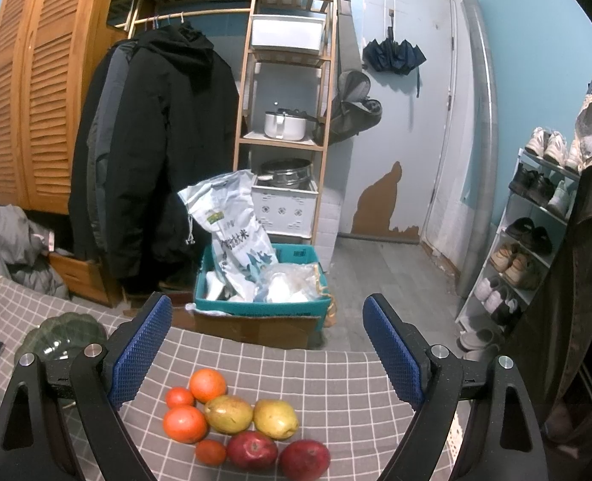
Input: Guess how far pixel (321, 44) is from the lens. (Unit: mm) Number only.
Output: 635
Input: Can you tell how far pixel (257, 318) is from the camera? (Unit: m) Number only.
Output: 0.645
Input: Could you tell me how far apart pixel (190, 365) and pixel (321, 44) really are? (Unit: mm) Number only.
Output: 895
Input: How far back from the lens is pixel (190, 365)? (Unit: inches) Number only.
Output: 16.5
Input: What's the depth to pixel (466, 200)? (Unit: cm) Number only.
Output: 147.6
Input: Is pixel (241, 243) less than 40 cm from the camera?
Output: No.
